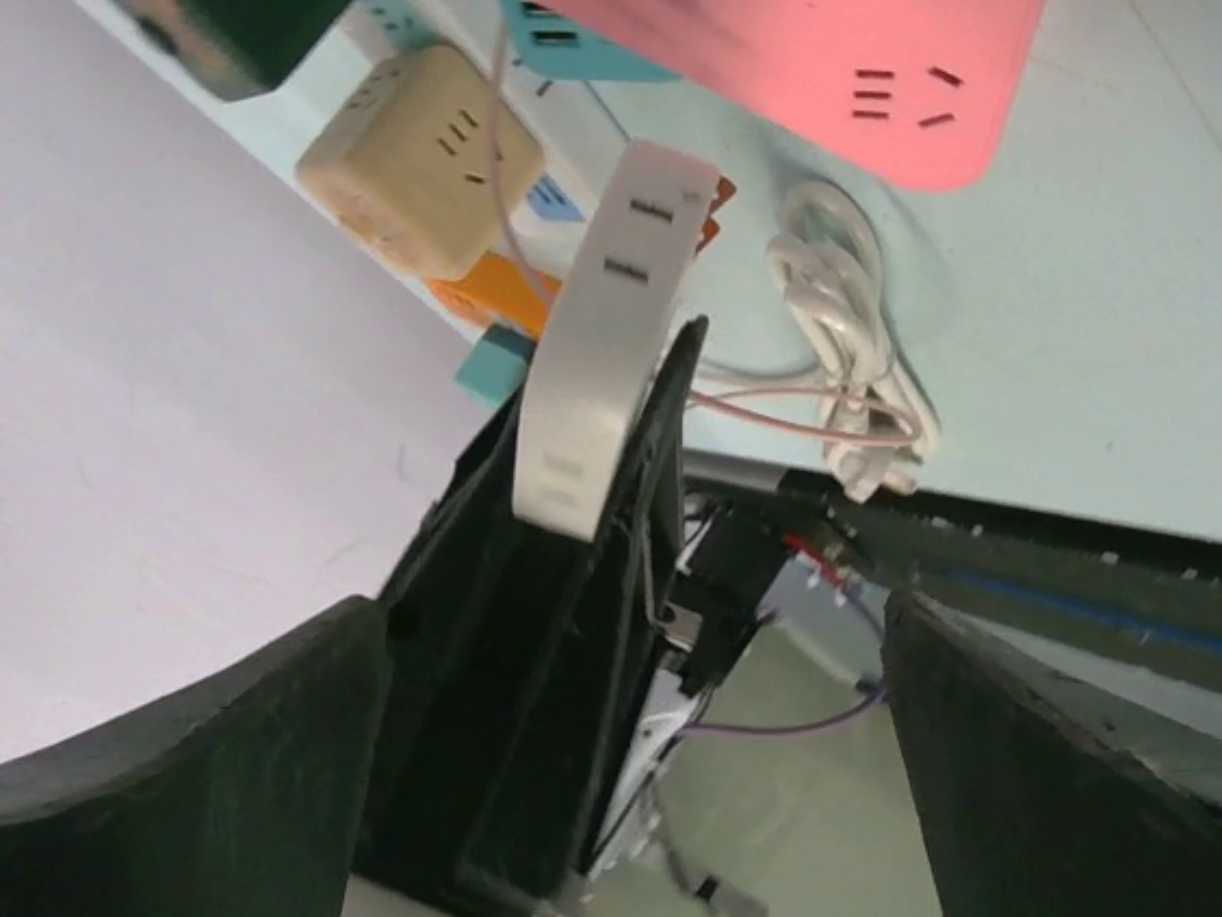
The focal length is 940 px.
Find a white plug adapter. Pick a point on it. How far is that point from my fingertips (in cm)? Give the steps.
Where the fingertips would meet: pixel (634, 607), depth: about 14.9 cm
White plug adapter: pixel (594, 365), depth: about 14.1 cm
Ahead = object depth - fingertip depth = 14.1 - 14.9 = -0.8 cm
Right of the fingertips: about -0.6 cm
Down from the fingertips: about -3.7 cm
Straight-line distance = sqrt(ahead^2 + right^2 + down^2) = sqrt((-0.8)^2 + (-0.6)^2 + (-3.7)^2) = 3.8 cm
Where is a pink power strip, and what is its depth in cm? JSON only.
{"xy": [876, 61], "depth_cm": 18.8}
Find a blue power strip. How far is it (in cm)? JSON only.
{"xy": [564, 50], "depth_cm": 24.6}
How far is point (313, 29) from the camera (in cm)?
27.6
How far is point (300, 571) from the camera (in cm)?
85.3
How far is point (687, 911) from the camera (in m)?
1.08
